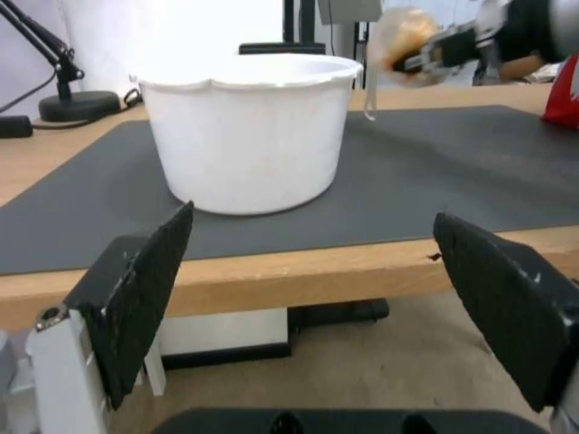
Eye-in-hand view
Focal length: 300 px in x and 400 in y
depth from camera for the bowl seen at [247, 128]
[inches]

9.5in

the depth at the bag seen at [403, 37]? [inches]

14.9in

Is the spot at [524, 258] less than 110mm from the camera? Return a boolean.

True

